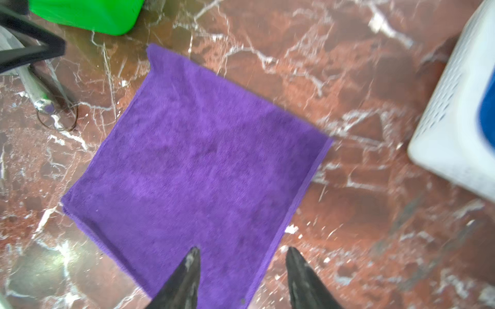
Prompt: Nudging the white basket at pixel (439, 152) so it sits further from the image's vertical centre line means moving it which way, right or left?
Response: Right

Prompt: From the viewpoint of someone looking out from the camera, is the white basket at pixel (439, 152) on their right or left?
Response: Right

